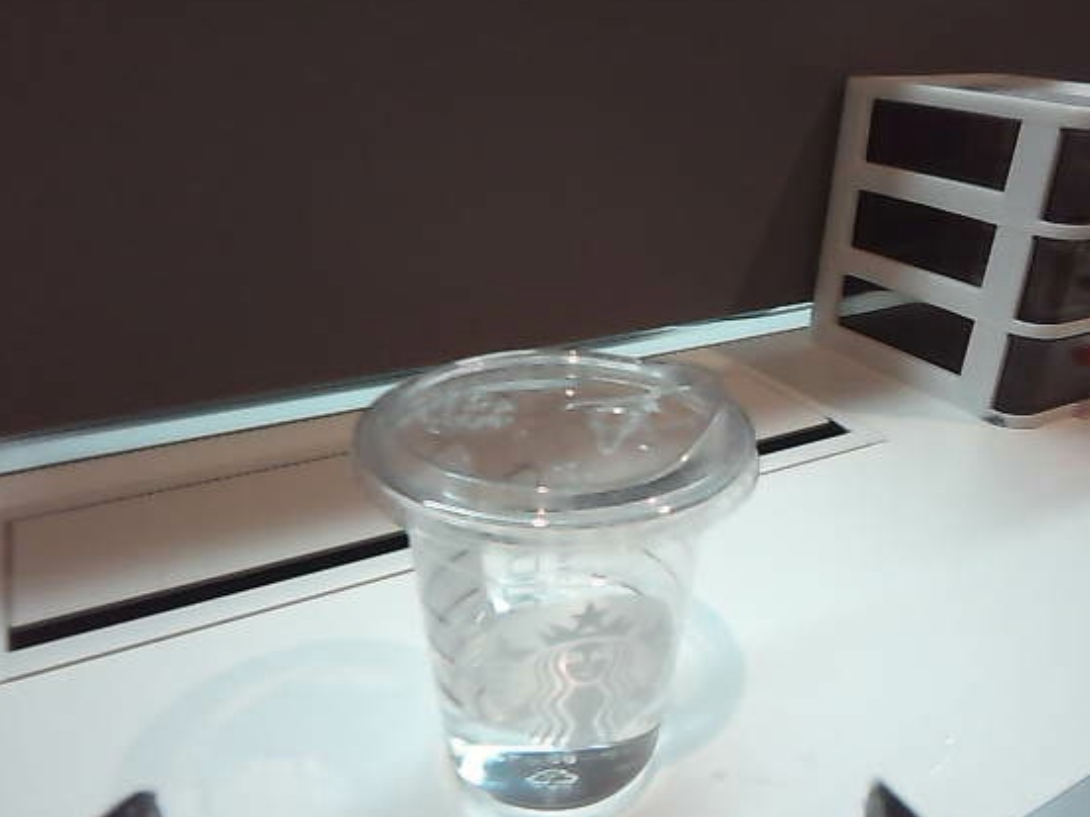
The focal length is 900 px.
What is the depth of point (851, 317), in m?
0.551
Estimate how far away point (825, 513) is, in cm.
39.3
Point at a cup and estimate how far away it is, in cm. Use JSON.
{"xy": [552, 481], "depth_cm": 19.6}
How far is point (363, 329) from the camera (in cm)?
44.5
